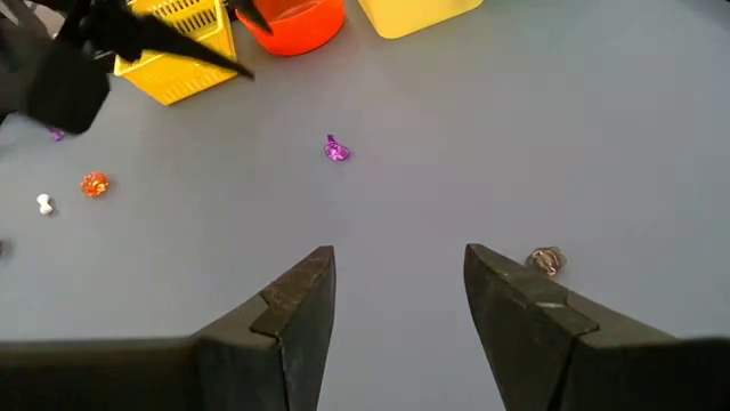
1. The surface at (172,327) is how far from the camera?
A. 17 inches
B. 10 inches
B
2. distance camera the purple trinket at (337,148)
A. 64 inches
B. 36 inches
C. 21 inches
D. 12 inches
D
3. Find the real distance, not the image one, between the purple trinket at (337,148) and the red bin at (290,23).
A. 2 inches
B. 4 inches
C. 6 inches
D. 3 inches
C
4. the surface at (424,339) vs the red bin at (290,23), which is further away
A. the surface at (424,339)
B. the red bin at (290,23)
B
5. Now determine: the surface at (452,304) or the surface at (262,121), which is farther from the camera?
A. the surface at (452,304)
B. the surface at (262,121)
B
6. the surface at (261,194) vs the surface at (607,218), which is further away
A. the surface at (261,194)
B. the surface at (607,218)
A
